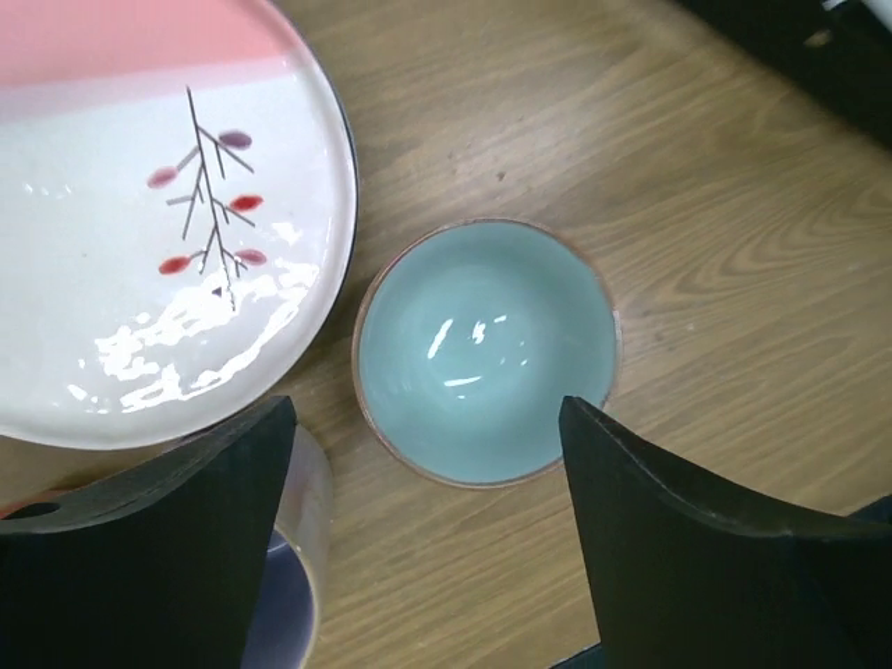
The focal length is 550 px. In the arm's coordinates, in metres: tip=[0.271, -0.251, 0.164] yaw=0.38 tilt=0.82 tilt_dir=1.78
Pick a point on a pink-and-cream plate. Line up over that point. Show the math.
Pink-and-cream plate: pixel (177, 163)
Spot straight below the gripper: (394, 366)
Offset right in the picture ≈ -0.090 m
Offset up in the picture ≈ 0.088 m
Picture right, in the arm's axes = (cos(yaw), sin(yaw)) = (cos(0.38), sin(0.38)) = (0.929, 0.371)
Picture up, in the arm's axes = (-sin(yaw), cos(yaw)) = (-0.371, 0.929)
Move = offset right × picture right + offset up × picture up = -0.090 × (0.929, 0.371) + 0.088 × (-0.371, 0.929) = (-0.116, 0.048) m
New position = tip + move = (0.271, -0.251) + (-0.116, 0.048) = (0.155, -0.203) m
Length of the move = √((-0.116)² + 0.048²) = 0.126 m
Lined up before the move (within 0.02 m)? 0.126 ≥ 0.02, so no
